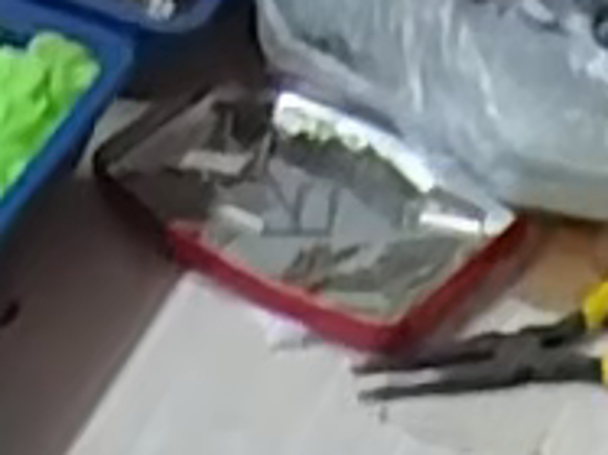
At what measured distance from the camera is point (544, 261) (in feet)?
1.78

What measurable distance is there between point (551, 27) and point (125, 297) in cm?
14.9

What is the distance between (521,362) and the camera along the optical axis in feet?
1.68

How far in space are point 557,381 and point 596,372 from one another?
11mm

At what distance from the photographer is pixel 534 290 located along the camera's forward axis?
1.750ft

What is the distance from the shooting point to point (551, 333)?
51.9cm

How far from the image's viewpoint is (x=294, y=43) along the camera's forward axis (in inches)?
22.62

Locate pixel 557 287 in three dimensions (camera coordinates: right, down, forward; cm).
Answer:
(7.2, 1.7, 53.4)

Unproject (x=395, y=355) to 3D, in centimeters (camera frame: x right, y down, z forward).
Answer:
(2.5, 3.6, 51.6)

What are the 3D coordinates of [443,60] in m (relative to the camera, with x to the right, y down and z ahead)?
(0.041, -0.049, 0.546)

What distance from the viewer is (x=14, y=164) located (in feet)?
1.70

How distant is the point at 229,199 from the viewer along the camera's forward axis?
566 mm

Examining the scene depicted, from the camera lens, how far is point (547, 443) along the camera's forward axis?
0.49 meters

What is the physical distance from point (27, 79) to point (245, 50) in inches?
3.63

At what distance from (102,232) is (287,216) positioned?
0.06 m

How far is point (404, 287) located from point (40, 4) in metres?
0.14

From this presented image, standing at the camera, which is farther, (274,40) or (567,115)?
(274,40)

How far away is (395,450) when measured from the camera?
0.50 meters

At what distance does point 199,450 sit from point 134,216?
3.64 inches
